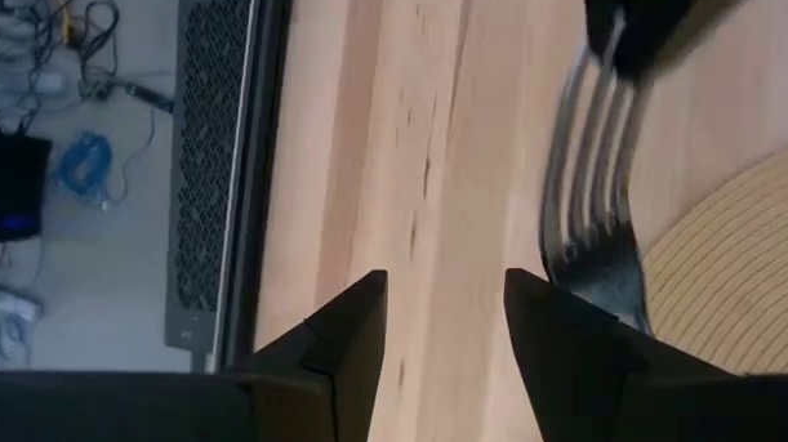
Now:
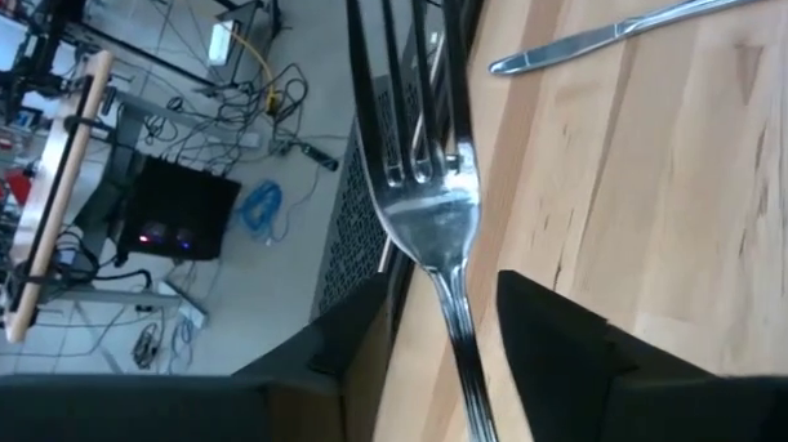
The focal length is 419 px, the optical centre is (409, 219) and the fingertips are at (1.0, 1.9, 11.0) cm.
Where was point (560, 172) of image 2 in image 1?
[418, 60]
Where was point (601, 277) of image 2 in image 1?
[471, 167]
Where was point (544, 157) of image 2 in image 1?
[400, 46]
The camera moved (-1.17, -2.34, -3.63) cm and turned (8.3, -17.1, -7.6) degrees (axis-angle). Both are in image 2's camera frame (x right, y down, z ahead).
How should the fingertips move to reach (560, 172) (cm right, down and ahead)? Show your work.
Same point in image 1: (418, 60)
Lens distortion: small
With the camera's turn undone = (418, 60) rotated by (-8.3, 17.1, 7.6) degrees = (562, 130)
Disparity in y = 130 - 172 = -42 px
Pixels from centre = 130 - 219 = -89 px
Depth = (focal length · move down - pixels from centre · move ahead) / disparity = (419 · (-2.34) - (-89) · (-3.63)) / (-42) = (-980.46 - 323.07) / (-42) = -1303.53 / (-42) = 31.0 cm
Right of the camera = (x - centre x) · depth / focal length = (560 - 409) · 31.0 / 419 = 11.2 cm
Down from the camera = (y - centre y) · depth / focal length = (172 - 219) · 31.0 / 419 = -3.5 cm
Offset = (right, down, depth) - fingertips = (11.2, -3.5, 31.0) - (1.0, 1.9, 11.0) = (10.2, -5.4, 20.0) cm
Would closing now pinch that exact spot? no
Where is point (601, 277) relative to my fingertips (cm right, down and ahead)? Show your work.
Same point in image 1: (471, 167)
Lens distortion: small
With the camera's turn undone = (471, 167) rotated by (-8.3, 17.1, 7.6) degrees = (611, 244)
Disparity in y = 244 - 277 = -33 px
Pixels from centre = 244 - 219 = 25 px
Depth = (focal length · move down - pixels from centre · move ahead) / disparity = (419 · (-2.34) - 25 · (-3.63)) / (-33) = (-980.46 - (-90.75)) / (-33) = -889.71 / (-33) = 27.0 cm
Right of the camera = (x - centre x) · depth / focal length = (601 - 409) · 27.0 / 419 = 12.4 cm
Down from the camera = (y - centre y) · depth / focal length = (277 - 219) · 27.0 / 419 = 3.7 cm
Offset = (right, down, depth) - fingertips = (12.4, 3.7, 27.0) - (1.0, 1.9, 11.0) = (11.4, 1.8, 16.0) cm
Would closing now pinch that exact spot? no
